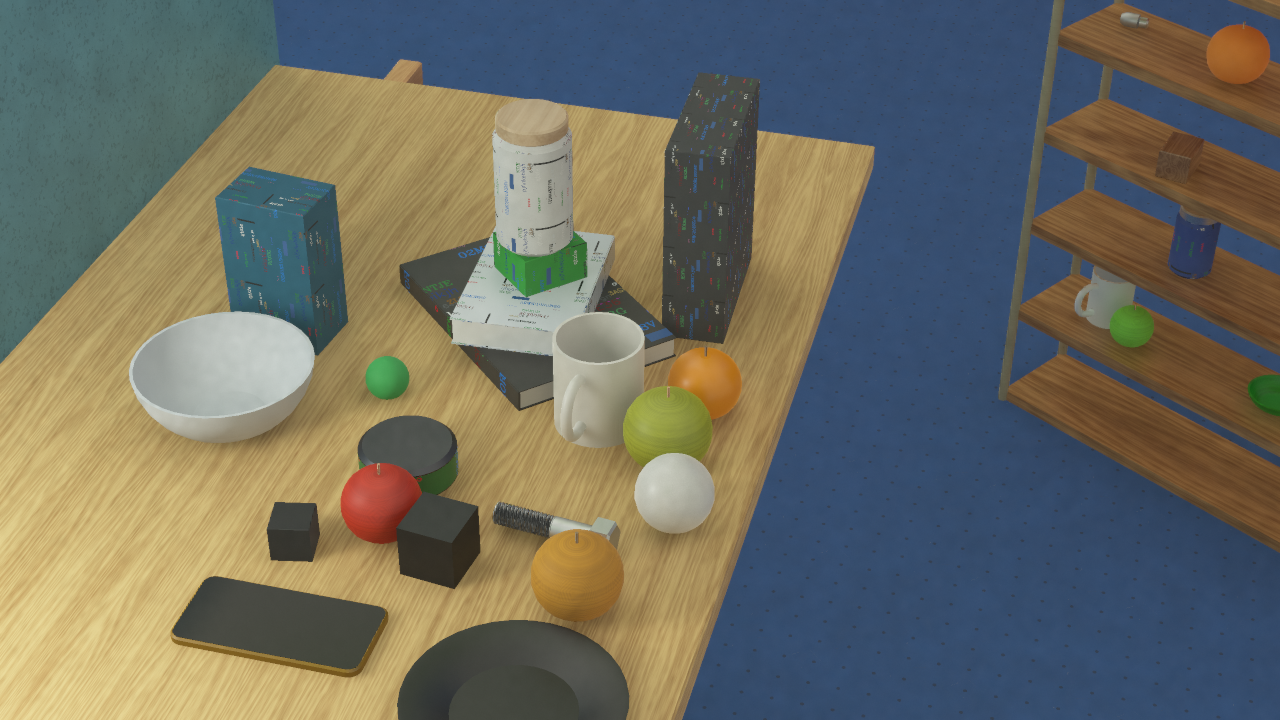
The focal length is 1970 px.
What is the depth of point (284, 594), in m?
1.565
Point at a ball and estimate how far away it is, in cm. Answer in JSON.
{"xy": [387, 377], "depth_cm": 176.4}
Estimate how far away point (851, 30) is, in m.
4.176
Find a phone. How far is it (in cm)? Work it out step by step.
Pixel: (280, 626)
Edge pixels: (185, 608), (375, 644)
Apparent size = √((375 - 185)² + (644 - 608)²) = 193 px
Actual size ≈ 15.7 cm
Distance = focal length × actual size / apparent size = 1970 × 15.7 / 193 = 160.3 cm
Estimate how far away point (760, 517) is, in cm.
287.3
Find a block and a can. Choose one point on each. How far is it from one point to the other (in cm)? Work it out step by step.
Block: at (438, 540), depth ≈ 155.9 cm
Can: at (413, 450), depth ≈ 167.3 cm
Gap across the image ≈ 7.4 cm
Depth gap = 167.3 - 155.9 = 11.4 cm
Total distance = √(gap across the image² + depth gap²) = √(7.4² + 11.4²) = 13.6 cm
